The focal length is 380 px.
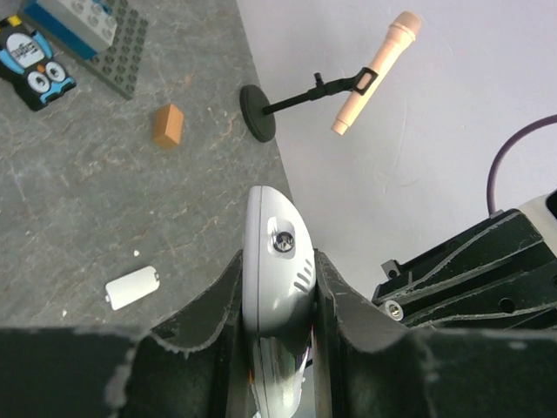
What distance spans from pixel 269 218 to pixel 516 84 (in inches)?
29.99

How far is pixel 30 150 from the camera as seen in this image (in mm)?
327

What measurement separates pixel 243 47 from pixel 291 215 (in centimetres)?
74.8

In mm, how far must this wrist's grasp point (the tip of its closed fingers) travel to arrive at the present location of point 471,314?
113

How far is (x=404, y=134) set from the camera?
768 mm

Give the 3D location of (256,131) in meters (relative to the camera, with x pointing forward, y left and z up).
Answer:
(0.716, 0.042, 0.148)

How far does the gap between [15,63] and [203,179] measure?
268 millimetres

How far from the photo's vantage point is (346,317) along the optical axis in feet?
0.262

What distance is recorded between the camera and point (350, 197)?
2.738 feet

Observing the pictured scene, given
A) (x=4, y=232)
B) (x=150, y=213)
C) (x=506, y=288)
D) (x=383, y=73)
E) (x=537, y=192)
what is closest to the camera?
(x=506, y=288)

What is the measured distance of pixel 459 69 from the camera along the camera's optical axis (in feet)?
2.326

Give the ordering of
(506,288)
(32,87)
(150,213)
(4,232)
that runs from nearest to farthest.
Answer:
(506,288)
(4,232)
(32,87)
(150,213)

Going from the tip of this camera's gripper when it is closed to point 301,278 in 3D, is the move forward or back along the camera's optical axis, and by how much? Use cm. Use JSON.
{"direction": "back", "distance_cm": 4.9}

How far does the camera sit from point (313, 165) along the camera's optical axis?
2.797 feet

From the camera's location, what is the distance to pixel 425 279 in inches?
7.74

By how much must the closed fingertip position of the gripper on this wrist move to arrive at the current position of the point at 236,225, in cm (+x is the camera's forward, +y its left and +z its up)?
(44.4, 6.8, -0.7)

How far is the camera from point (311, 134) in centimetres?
84.1

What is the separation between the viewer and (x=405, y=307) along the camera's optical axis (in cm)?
18.8

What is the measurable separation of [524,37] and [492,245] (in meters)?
0.642

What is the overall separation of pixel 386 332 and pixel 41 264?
0.326m

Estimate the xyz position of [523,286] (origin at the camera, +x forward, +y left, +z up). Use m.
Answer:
(0.200, -0.134, -0.043)

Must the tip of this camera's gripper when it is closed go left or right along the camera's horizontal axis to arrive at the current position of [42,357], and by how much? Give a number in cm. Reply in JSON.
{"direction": "left", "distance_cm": 2.3}

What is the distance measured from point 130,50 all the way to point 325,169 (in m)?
0.496

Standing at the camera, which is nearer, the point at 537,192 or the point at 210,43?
the point at 210,43

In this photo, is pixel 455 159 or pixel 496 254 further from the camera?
pixel 455 159

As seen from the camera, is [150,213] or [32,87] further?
[150,213]

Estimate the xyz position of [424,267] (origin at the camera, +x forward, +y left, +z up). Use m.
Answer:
(0.242, -0.095, -0.038)
